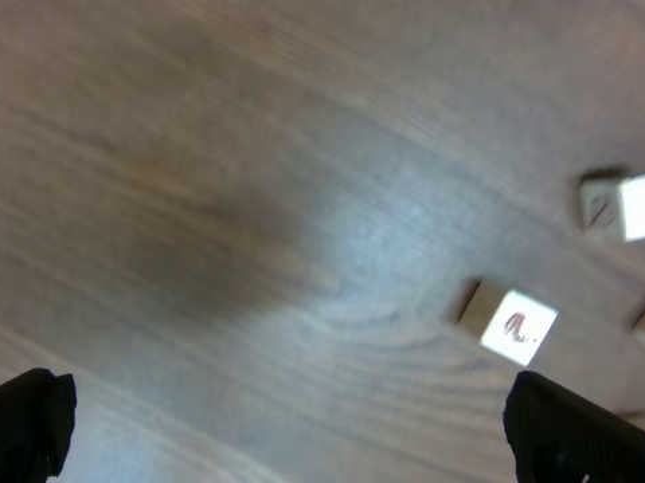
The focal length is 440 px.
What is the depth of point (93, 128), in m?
0.24
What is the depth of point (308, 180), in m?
0.24
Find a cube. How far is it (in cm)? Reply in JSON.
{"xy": [508, 321], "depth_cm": 22.6}
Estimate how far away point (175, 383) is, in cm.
25.5
